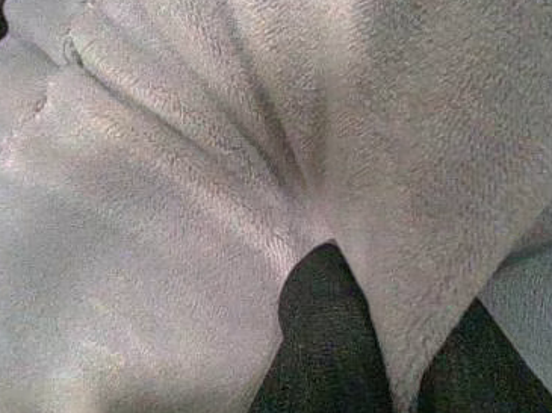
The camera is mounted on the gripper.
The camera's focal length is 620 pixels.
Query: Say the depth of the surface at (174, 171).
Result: 10.7 cm
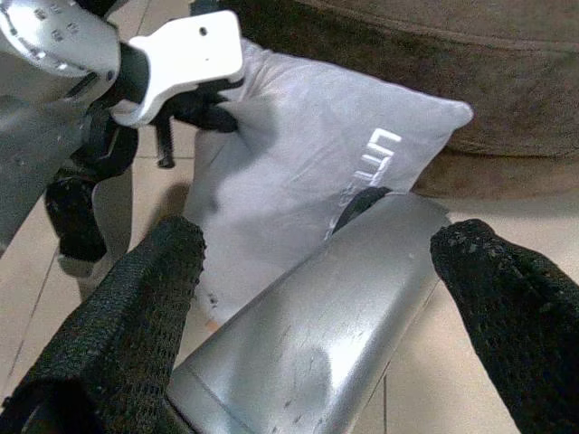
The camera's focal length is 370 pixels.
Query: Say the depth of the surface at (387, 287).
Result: 16.8 cm
